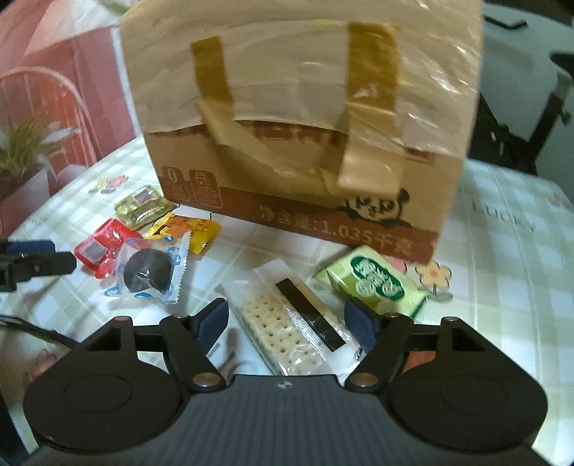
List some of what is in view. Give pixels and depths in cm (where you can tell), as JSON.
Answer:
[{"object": "cookie", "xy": [148, 274], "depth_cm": 19.1}, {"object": "red packet", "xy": [102, 251], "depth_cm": 22.6}, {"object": "clear-wrapped cracker pack", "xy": [290, 322]}, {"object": "green boxed snack", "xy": [377, 283], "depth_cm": 16.6}, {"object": "cardboard box", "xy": [297, 118], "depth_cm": 15.8}]

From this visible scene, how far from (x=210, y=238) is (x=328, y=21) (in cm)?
19.6

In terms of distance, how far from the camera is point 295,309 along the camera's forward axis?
0.13 m

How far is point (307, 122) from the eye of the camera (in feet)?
0.52

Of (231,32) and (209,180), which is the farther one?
(209,180)

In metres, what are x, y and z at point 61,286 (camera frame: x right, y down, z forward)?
(-0.239, 0.054, 0.208)

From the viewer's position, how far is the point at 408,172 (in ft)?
0.49

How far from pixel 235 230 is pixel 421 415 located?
22.3 centimetres

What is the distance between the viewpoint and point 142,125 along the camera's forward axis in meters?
0.23

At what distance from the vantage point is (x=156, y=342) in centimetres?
7.9

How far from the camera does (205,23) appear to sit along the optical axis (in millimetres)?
132

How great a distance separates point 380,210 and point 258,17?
0.15 m

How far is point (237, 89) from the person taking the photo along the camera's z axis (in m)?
0.16

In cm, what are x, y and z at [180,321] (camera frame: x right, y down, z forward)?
(-3.7, 3.0, 8.7)

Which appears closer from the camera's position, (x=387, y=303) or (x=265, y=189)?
(x=387, y=303)

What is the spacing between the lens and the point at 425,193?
0.15 meters

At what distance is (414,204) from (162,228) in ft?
0.72
